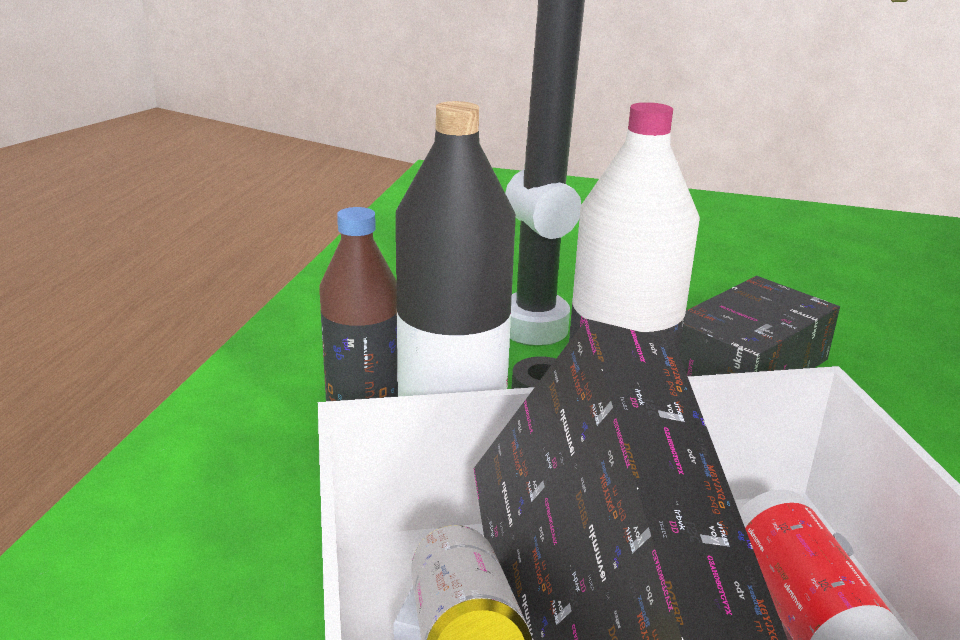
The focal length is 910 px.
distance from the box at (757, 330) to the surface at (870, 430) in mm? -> 231
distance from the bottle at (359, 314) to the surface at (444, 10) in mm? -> 3019
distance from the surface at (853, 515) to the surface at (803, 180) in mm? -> 2582
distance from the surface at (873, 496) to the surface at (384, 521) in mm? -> 360
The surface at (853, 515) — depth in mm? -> 683
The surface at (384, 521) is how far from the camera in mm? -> 688
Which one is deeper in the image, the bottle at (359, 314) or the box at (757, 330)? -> box
